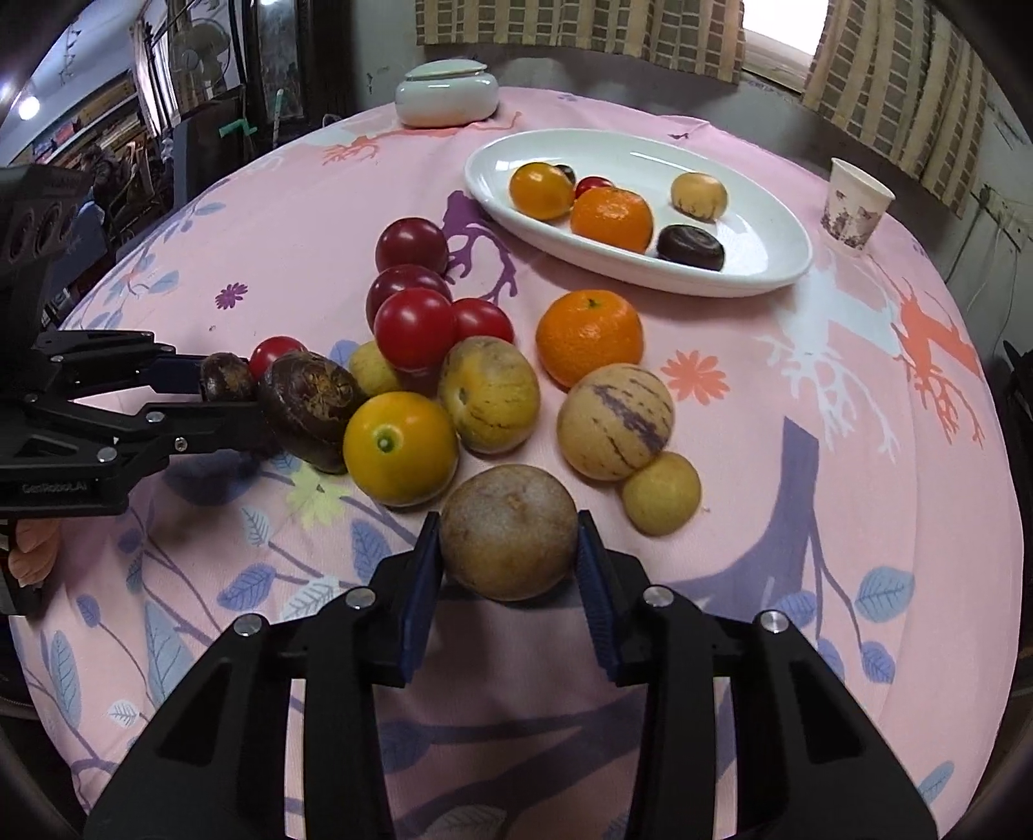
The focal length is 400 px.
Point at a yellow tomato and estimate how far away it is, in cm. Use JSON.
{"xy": [401, 446], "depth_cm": 11.6}
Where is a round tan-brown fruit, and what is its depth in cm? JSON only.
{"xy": [509, 534], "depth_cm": 9.8}
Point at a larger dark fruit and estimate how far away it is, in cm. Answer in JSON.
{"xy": [310, 408], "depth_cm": 12.4}
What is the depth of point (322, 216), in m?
0.260
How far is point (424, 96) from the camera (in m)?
0.354
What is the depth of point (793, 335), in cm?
18.7
